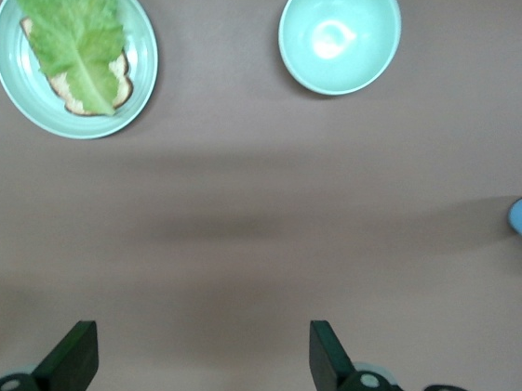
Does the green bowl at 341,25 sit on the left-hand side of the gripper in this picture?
No.
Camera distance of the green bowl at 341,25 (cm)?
43.5 centimetres.
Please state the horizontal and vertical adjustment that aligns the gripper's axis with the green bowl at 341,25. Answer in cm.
14.8 centimetres to the right, then 24.1 centimetres up.
